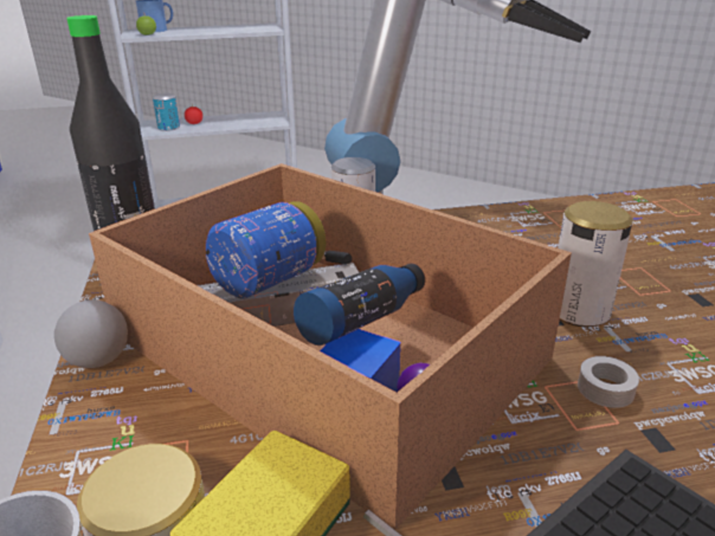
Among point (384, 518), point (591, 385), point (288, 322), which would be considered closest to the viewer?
point (384, 518)

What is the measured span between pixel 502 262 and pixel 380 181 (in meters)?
0.248

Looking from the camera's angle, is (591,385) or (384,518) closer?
(384,518)

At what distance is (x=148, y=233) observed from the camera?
642 millimetres

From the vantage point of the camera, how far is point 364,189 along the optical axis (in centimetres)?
68.9

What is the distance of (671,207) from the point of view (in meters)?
0.932

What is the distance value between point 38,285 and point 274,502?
7.467ft

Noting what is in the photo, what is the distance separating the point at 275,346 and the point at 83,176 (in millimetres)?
386

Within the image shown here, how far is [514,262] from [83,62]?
0.495 metres

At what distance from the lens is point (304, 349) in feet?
1.410

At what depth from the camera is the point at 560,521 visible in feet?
1.411

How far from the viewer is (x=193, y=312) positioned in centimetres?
51.5

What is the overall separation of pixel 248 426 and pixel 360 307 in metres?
0.143

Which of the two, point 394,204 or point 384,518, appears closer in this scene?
point 384,518

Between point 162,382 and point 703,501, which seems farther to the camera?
point 162,382

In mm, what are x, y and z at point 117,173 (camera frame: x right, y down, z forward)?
(-271, -107, 686)

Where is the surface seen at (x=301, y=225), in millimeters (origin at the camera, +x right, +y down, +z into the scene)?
(-58, -44, 628)

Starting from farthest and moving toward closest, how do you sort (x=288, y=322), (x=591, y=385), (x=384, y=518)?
1. (x=288, y=322)
2. (x=591, y=385)
3. (x=384, y=518)

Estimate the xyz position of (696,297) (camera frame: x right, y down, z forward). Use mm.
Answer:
(392, 34, 709)

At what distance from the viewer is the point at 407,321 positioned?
0.666m

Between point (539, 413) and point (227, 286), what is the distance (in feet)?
1.056

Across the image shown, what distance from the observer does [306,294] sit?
1.689ft

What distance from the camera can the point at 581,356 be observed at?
0.615 m
